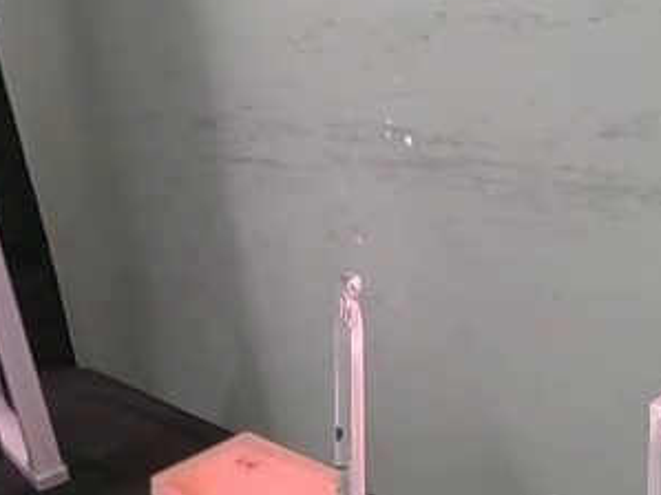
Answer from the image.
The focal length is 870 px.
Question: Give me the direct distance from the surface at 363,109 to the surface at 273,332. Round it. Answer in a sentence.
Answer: The surface at 273,332 lies at a distance from the surface at 363,109 of about 0.35 m.

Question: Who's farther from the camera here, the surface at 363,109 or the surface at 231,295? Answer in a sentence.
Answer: Ranking the surface at 363,109 and the surface at 231,295 by depth, the farther comes out as the surface at 231,295.

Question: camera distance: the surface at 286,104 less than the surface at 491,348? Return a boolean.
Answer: False

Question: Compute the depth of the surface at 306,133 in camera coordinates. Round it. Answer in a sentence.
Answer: From the look of it, the surface at 306,133 is 0.97 m from the camera.

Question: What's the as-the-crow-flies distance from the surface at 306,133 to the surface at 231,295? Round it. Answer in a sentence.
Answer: Measured point to point, the surface at 306,133 and the surface at 231,295 are 0.29 m apart.

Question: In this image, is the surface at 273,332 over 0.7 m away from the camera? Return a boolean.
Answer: True

